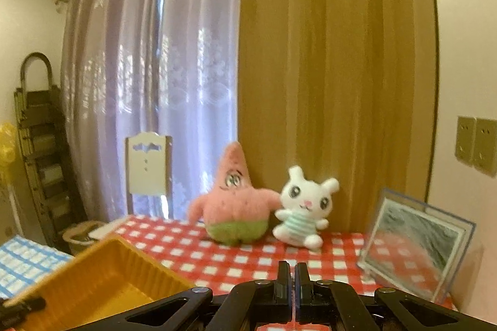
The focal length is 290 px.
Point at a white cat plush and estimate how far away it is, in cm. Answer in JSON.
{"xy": [307, 200], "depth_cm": 65.5}
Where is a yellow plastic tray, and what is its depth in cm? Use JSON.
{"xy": [112, 278], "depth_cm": 43.0}
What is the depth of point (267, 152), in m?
0.720
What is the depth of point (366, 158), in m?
0.694
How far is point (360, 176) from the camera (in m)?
0.711
